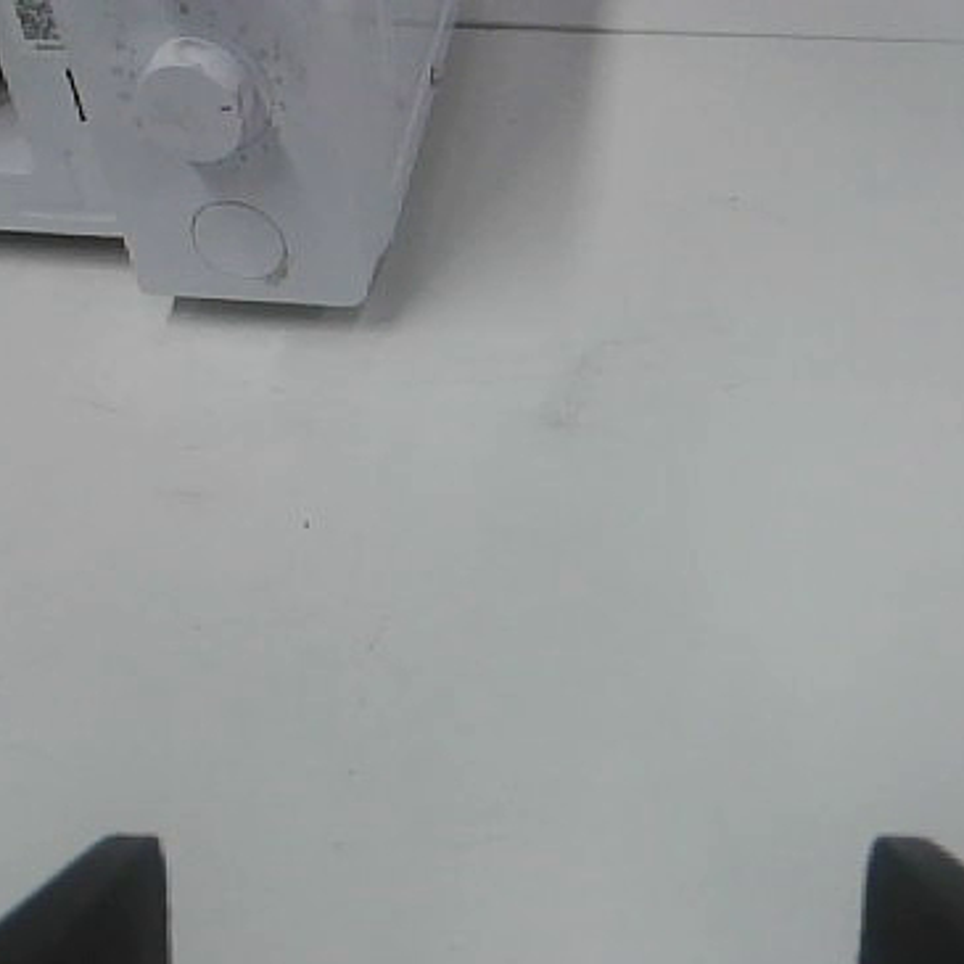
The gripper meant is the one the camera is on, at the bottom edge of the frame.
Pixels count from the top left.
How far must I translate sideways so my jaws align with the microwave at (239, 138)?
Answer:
Left 0.087 m
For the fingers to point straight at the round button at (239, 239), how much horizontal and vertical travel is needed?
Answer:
Left 0.097 m, up 0.016 m
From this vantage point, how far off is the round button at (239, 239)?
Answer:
0.499 m
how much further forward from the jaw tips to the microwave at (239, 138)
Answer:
0.372 m
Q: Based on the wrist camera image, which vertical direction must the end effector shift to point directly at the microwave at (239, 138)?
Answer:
Up
